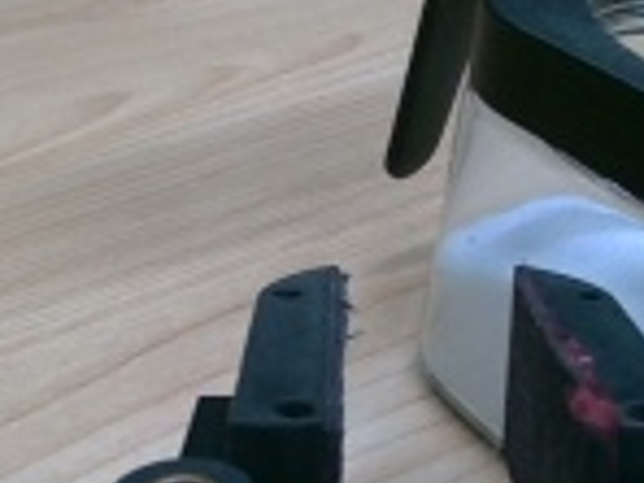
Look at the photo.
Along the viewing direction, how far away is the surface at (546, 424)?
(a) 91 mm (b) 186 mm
(a) 91 mm

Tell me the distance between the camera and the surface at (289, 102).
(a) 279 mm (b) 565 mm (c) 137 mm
(a) 279 mm

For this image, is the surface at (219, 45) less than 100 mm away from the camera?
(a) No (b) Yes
(a) No

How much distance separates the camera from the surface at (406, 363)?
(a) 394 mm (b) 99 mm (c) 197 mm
(c) 197 mm

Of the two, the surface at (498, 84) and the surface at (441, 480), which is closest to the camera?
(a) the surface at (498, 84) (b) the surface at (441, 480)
(a) the surface at (498, 84)

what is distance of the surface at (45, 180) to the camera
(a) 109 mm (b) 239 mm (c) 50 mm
(b) 239 mm

